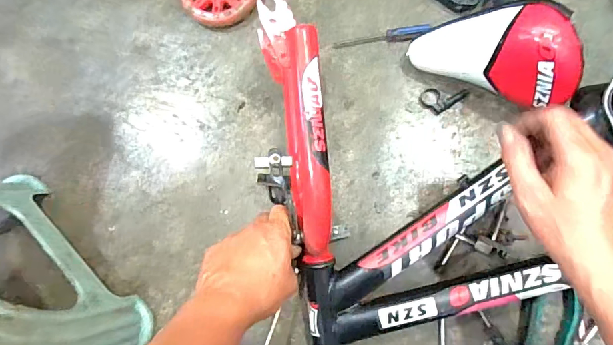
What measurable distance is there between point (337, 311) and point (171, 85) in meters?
0.359

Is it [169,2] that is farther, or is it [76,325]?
[169,2]

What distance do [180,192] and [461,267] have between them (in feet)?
1.182

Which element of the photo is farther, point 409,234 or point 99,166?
point 99,166

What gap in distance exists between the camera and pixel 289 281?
0.404m

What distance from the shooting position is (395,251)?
440 millimetres

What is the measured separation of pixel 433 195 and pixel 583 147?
0.224 m

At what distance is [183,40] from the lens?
0.575 metres

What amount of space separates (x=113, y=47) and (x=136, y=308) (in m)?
0.344

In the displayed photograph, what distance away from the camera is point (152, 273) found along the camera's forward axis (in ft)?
1.752

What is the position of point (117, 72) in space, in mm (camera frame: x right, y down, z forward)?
(-253, -136, 581)

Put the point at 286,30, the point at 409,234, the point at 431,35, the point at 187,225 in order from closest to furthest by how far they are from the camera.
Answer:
the point at 286,30 → the point at 409,234 → the point at 431,35 → the point at 187,225

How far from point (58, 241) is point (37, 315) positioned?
0.116 m

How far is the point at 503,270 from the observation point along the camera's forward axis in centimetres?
43.4

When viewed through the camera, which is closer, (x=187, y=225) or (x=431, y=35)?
(x=431, y=35)

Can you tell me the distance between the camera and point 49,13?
602 millimetres

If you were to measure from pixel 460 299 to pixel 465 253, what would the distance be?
0.072 meters

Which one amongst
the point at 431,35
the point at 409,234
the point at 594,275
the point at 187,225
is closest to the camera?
the point at 594,275

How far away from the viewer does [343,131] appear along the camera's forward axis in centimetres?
53.3

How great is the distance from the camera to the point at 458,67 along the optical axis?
0.481 m

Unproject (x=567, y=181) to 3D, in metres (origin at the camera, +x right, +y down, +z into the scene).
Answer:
(0.191, 0.007, 0.294)

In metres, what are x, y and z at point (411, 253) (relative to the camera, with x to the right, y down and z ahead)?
(0.114, 0.086, 0.443)

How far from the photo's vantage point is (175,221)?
541 mm
